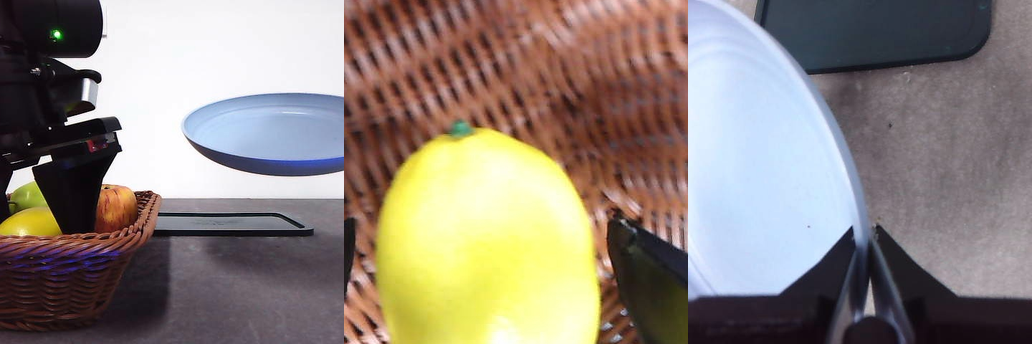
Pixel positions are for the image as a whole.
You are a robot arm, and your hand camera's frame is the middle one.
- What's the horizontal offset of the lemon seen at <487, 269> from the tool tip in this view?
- 0.1 cm to the right, more or less.
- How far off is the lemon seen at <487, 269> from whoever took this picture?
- Estimated at 10.3 cm.
